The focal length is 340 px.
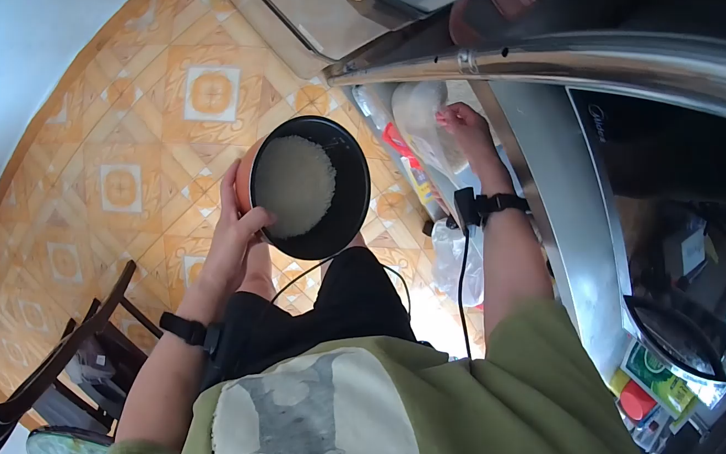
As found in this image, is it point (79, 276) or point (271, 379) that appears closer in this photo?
point (271, 379)

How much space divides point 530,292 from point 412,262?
1052 mm

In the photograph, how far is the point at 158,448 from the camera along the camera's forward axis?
0.237 m

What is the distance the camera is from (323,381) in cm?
27.2

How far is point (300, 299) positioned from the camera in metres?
1.344

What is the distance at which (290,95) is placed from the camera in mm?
1072

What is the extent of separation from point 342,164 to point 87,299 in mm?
1402

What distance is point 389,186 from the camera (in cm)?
131.7

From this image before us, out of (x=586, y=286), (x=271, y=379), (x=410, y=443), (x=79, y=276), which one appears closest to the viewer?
(x=410, y=443)

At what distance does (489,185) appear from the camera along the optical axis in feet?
1.599

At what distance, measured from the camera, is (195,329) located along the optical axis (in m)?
0.338

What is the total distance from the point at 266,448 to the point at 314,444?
0.035 m

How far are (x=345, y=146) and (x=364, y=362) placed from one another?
1.067 ft

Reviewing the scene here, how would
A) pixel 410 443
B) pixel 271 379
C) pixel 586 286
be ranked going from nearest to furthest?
pixel 410 443
pixel 271 379
pixel 586 286

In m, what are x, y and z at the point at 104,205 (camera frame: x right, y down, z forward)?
(-0.986, -0.084, 1.017)

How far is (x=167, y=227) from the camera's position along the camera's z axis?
1.119m

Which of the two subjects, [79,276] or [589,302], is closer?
[589,302]

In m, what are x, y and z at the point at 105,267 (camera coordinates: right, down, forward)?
(-1.069, 0.166, 1.103)

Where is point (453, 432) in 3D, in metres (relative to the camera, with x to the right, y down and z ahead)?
(0.064, 0.139, 0.194)

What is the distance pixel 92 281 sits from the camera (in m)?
1.105

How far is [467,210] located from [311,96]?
0.832 metres

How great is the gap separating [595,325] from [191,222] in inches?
49.07
